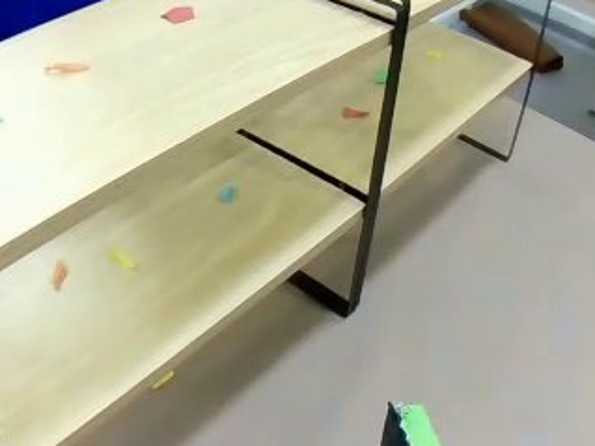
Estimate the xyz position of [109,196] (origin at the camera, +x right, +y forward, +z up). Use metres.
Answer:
(-0.101, 0.356, 0.015)

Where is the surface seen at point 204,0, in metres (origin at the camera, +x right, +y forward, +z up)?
(-0.072, 0.529, 0.182)

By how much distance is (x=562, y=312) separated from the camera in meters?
0.765

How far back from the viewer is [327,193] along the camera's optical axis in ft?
2.102

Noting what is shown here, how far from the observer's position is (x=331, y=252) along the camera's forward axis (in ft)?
2.656

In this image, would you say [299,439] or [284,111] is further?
[284,111]

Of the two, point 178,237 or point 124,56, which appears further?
point 178,237

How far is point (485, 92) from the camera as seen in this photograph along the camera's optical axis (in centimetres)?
80.3

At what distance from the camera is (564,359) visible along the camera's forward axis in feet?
2.334

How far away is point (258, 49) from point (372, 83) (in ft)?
1.144

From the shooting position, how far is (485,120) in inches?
41.54

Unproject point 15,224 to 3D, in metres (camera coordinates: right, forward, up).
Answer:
(-0.141, 0.321, 0.000)

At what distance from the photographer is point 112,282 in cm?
53.4

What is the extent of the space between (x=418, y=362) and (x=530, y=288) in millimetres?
193

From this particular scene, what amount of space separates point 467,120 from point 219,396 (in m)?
0.409

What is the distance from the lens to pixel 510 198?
91.2 cm

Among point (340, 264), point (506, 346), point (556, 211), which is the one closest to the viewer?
point (506, 346)

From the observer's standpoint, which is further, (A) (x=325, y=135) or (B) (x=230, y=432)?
(A) (x=325, y=135)

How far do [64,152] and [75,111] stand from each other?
0.142 ft

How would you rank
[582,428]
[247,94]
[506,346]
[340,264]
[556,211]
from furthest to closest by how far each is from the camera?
[556,211]
[340,264]
[506,346]
[582,428]
[247,94]

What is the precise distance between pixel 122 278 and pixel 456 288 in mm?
410

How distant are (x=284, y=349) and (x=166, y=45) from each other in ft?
1.161

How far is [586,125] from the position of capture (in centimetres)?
261.3
